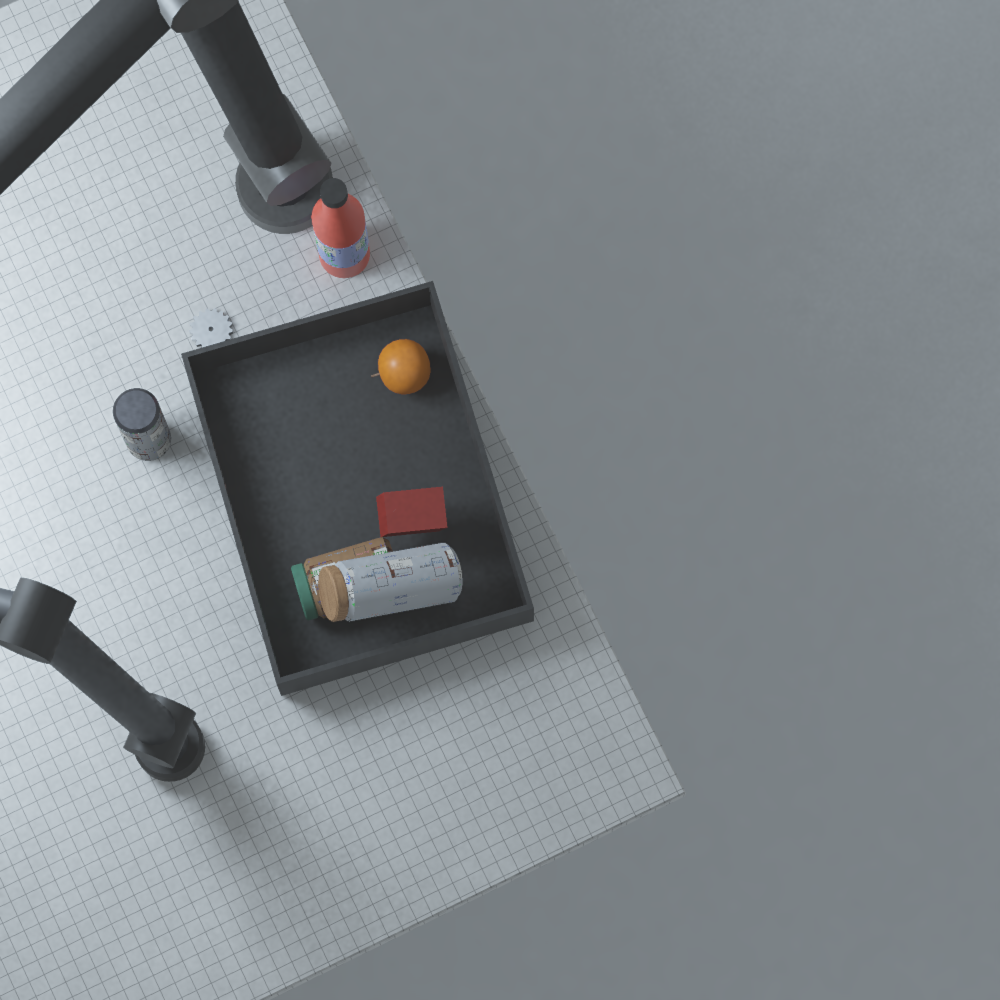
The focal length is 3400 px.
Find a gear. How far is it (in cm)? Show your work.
Pixel: (209, 323)
Opposite edges: (189, 332), (227, 321)
Size in the image = √((227 - 189)² + (332 - 321)²) = 40 px
Physical size ≈ 4.6 cm
Distance = focal length × physical size / size in the image = 3400 × 4.6 / 40 = 391.0 cm
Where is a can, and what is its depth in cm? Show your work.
Pixel: (142, 424)
Opposite edges: (121, 433), (162, 414)
Size in the image = √((162 - 121)² + (433 - 414)²) = 45 px
Physical size ≈ 5.0 cm
Distance = focal length × physical size / size in the image = 3400 × 5.0 / 45 = 377.8 cm
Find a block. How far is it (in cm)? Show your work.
Pixel: (411, 511)
Opposite edges: (378, 515), (444, 508)
Size in the image = √((444 - 378)² + (515 - 508)²) = 66 px
Physical size ≈ 7.5 cm
Distance = focal length × physical size / size in the image = 3400 × 7.5 / 66 = 386.4 cm
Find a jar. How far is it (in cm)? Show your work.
Pixel: (390, 582)
Opposite edges: (319, 595), (460, 570)
Size in the image = √((460 - 319)² + (595 - 570)²) = 143 px
Physical size ≈ 15.9 cm
Distance = focal length × physical size / size in the image = 3400 × 15.9 / 143 = 378.0 cm
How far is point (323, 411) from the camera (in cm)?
393.9
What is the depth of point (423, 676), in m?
3.870
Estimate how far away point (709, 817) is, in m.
4.604
